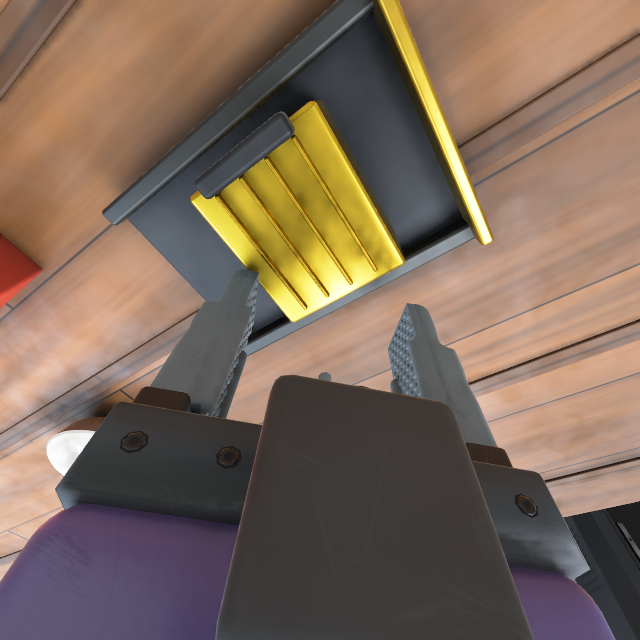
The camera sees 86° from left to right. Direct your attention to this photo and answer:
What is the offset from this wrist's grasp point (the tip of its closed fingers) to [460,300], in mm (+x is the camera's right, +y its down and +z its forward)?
(84, -9, 52)

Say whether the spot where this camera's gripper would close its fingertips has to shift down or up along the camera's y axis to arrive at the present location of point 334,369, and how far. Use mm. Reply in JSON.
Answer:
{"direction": "down", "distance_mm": 40}

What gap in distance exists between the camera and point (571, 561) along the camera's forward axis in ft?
0.204

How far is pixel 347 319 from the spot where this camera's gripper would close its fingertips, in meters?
0.067

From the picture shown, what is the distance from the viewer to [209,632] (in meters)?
0.044

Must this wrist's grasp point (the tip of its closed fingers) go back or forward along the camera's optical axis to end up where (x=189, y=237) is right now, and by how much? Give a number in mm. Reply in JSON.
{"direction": "forward", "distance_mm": 25}

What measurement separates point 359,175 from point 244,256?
0.187 ft

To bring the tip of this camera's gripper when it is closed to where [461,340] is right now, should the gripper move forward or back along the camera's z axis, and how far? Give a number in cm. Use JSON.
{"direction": "forward", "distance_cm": 6.9}

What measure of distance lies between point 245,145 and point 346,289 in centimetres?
6.9

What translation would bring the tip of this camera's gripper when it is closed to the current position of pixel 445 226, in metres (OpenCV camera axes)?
(0.060, -0.044, 0.014)

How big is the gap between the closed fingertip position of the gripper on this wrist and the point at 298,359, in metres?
0.094

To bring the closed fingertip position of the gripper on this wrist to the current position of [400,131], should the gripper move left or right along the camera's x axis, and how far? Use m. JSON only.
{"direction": "right", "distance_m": 0.032}

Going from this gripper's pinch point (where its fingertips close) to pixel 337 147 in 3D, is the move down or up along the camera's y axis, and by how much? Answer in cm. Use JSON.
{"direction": "up", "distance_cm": 5.7}

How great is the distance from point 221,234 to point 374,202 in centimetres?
6.4

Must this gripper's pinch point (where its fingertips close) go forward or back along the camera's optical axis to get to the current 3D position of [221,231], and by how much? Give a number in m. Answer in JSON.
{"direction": "back", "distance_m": 0.020}

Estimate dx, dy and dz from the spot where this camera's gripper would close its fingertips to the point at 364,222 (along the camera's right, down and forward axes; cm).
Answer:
(1.4, -3.5, -2.5)

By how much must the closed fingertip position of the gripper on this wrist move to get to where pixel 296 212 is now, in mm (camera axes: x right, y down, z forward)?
(-13, -39, -26)

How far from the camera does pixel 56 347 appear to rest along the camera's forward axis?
25.1 centimetres

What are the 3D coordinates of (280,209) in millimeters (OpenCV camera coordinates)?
(-15, -43, 132)

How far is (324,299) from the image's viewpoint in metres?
0.154
